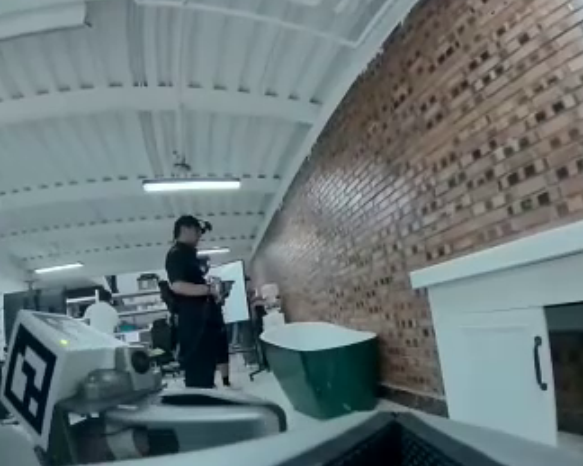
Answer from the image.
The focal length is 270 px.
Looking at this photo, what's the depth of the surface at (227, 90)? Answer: approx. 2.76 metres
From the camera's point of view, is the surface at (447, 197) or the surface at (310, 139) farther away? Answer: the surface at (310, 139)
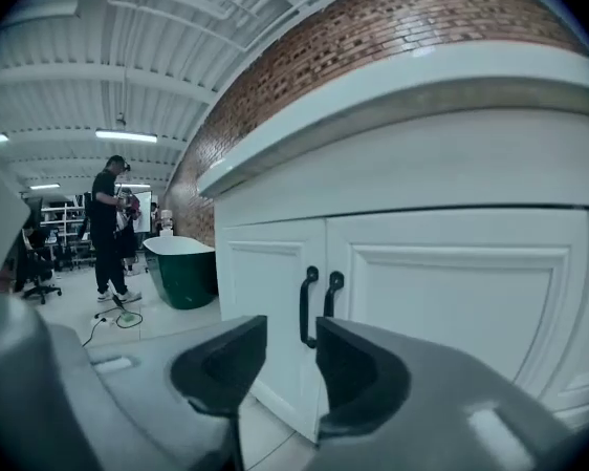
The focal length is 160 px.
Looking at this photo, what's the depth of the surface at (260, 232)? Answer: approx. 0.28 metres
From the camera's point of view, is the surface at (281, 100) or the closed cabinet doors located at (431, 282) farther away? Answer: the surface at (281, 100)
